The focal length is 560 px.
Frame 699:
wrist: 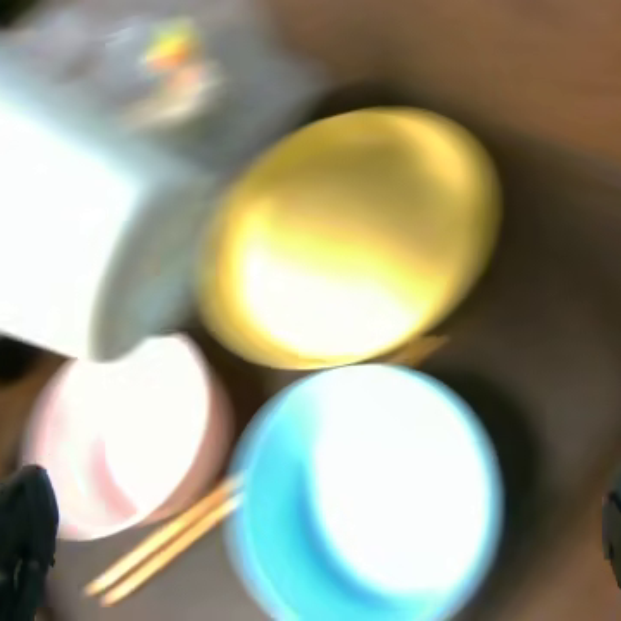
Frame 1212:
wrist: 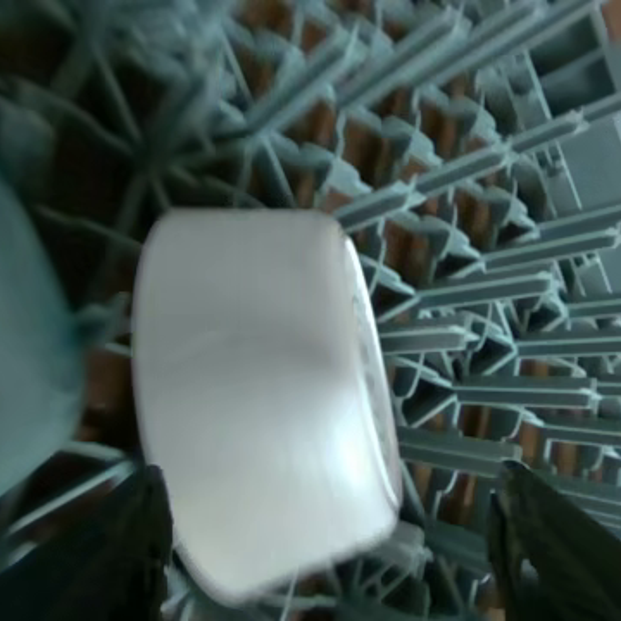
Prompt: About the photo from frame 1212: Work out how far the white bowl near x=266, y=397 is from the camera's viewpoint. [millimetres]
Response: Its depth is about 129 mm.

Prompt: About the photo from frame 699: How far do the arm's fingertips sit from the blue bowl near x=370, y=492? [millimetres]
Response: 207 mm in a straight line.

